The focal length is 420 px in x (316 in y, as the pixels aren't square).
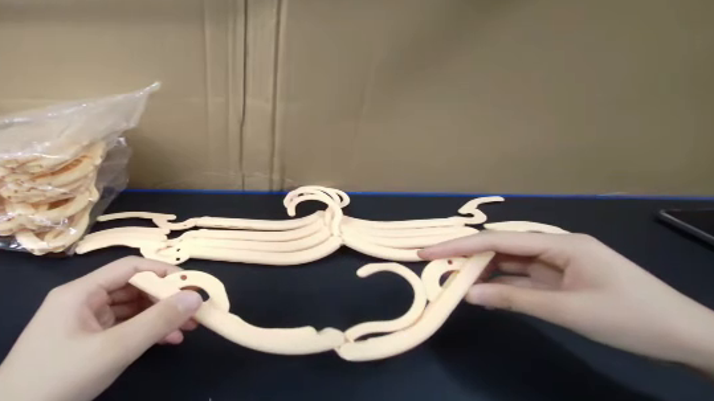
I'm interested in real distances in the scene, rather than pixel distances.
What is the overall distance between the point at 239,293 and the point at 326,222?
0.390 ft

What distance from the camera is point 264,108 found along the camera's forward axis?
1.342 ft

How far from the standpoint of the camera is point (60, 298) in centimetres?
19.5

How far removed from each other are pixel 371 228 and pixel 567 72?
27.3 cm

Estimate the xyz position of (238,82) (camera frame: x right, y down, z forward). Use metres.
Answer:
(-0.116, -0.157, 0.395)

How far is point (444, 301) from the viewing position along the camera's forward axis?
29.0 cm

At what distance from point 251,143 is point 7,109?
265 millimetres

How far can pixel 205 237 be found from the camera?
35.6cm

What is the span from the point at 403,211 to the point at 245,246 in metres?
0.179

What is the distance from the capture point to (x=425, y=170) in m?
0.500

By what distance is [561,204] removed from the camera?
557 millimetres

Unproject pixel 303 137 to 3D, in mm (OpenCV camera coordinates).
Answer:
(-56, -87, 439)

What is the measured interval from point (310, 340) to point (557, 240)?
0.517 ft

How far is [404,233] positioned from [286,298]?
0.140m

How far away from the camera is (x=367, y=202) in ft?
1.544

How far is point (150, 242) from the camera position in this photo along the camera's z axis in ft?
1.102

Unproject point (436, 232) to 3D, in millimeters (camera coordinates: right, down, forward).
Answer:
(68, 38, 433)

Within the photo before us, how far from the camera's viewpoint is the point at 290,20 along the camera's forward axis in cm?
35.7
